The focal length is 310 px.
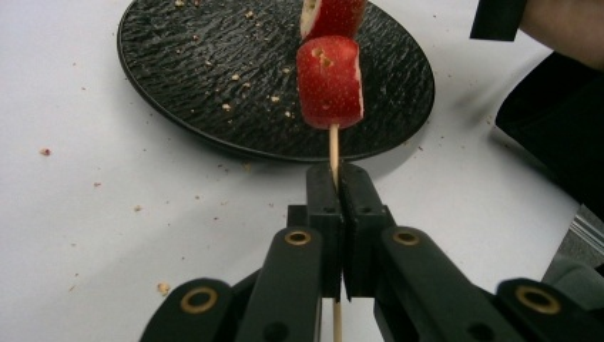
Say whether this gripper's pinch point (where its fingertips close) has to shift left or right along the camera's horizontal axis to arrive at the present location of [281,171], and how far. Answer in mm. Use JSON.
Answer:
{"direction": "left", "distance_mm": 21}

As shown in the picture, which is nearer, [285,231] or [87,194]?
[285,231]

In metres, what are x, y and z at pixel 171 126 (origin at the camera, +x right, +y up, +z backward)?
(-0.075, 0.026, -0.176)

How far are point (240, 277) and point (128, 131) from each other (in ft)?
0.331

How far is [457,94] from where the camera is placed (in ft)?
0.830

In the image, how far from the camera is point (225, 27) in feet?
0.733

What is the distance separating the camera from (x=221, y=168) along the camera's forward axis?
16.6cm

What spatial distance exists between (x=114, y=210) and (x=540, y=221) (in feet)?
0.785

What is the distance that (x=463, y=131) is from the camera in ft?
0.743

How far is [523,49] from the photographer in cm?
32.7

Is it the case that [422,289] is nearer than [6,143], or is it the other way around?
[422,289]

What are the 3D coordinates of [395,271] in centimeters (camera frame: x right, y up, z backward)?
(1.9, -2.1, -6.3)

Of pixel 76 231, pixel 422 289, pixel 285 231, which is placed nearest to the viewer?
pixel 422 289

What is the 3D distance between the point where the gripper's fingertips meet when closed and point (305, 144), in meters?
0.055

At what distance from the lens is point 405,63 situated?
0.231 meters

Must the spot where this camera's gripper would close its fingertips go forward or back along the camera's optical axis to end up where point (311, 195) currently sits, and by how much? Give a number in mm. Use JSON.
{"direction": "back", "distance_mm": 27}

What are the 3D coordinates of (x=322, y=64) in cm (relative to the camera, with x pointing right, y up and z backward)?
(0.6, 3.2, -9.3)

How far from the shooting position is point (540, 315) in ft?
0.171

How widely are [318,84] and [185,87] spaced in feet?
0.355

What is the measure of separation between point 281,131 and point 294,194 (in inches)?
1.38

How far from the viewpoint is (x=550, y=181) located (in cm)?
21.3

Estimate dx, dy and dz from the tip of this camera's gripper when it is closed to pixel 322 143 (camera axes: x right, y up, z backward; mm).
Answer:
(1, 23, -54)

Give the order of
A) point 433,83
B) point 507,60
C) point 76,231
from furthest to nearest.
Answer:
point 507,60 → point 433,83 → point 76,231

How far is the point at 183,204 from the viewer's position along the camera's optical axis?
15.0 cm

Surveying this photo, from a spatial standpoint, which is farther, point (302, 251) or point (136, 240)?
point (136, 240)

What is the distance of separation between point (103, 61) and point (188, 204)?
11.9cm

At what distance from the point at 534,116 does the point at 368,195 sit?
0.574ft
